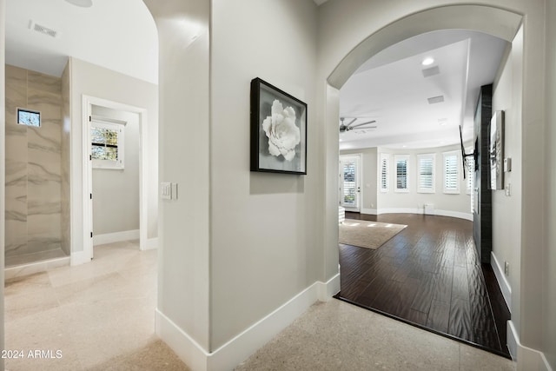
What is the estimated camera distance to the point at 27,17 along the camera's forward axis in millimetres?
2439

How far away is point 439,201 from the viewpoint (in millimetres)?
8695

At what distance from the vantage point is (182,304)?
1519mm

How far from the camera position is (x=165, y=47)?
1708mm

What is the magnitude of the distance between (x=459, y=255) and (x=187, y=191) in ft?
13.8

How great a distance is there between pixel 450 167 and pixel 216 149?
9.62m

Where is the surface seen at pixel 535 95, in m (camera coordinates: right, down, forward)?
(1.45, -0.51, 1.33)

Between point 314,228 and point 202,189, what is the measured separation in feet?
4.00

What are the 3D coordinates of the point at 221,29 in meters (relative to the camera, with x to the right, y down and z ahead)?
(-0.33, -0.91, 1.38)

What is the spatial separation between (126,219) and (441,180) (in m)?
9.90

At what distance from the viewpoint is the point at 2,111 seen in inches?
39.7

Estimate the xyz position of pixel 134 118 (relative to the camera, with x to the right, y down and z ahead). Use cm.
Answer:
(-294, -137, 483)

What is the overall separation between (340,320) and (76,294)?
2.59 m

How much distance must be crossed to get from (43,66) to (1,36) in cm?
330

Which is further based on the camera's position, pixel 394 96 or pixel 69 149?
pixel 394 96

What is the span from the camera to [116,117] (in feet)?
15.0

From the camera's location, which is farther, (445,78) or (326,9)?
(445,78)

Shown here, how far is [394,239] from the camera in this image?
4.79 meters

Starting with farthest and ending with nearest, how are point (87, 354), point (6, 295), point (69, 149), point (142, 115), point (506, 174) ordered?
point (142, 115), point (69, 149), point (6, 295), point (506, 174), point (87, 354)

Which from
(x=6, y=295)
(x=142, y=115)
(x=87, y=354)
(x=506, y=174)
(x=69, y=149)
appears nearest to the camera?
(x=87, y=354)

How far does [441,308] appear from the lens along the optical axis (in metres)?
2.10

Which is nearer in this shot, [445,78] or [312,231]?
[312,231]

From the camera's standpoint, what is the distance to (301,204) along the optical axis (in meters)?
2.05
